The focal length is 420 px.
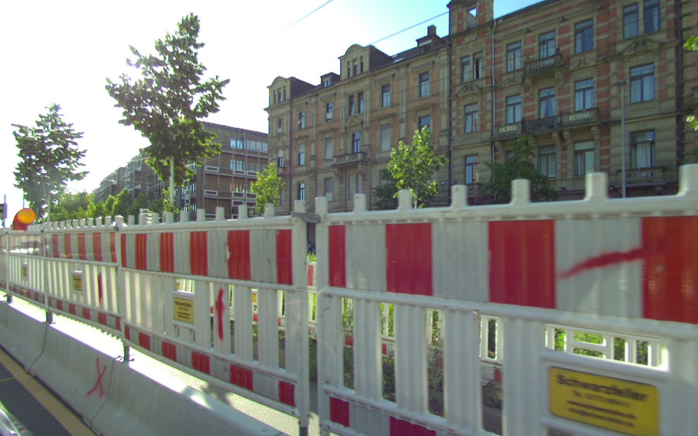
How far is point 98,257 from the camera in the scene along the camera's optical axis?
3508 millimetres

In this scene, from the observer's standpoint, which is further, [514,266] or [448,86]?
[514,266]

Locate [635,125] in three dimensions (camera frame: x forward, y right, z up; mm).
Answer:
(24286, 16604, 5210)

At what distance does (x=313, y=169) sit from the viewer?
139ft

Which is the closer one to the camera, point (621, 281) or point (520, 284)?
point (520, 284)

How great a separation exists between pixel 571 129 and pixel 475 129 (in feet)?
94.4

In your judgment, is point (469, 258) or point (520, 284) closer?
point (520, 284)

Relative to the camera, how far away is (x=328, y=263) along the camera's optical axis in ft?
60.9

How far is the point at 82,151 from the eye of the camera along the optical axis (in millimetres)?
16054

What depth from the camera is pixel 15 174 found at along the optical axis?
15160mm

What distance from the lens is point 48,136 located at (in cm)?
1586

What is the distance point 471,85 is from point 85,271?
1177 cm

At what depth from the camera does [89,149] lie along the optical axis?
16179mm

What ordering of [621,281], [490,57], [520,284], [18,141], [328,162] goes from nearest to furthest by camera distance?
[490,57], [520,284], [621,281], [18,141], [328,162]

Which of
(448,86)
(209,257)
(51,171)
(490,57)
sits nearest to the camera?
(490,57)

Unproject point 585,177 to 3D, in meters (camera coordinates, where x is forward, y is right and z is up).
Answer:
(26.08, 14.76, 2.46)

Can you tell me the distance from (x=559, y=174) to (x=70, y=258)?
28456mm

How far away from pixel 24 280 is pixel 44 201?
12832mm

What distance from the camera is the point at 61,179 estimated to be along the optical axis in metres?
15.5

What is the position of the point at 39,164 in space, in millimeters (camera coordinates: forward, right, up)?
(15003, -11146, 1860)

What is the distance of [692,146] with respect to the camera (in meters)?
22.5

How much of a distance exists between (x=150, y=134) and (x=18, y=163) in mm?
10398

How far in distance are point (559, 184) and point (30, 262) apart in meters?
28.2
